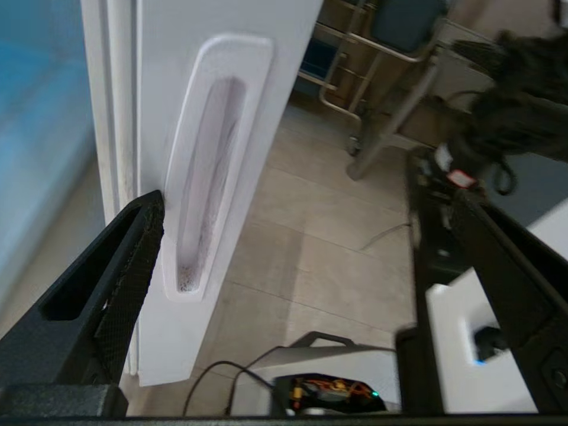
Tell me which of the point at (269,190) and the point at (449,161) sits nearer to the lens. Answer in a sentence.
Weighing the point at (269,190) against the point at (449,161) for camera distance, the nearer is the point at (449,161).

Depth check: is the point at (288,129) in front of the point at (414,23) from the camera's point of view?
no

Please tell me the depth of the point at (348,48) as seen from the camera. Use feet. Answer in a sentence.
The camera is separated from the point at (348,48) by 6.1 ft.

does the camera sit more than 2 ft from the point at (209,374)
yes

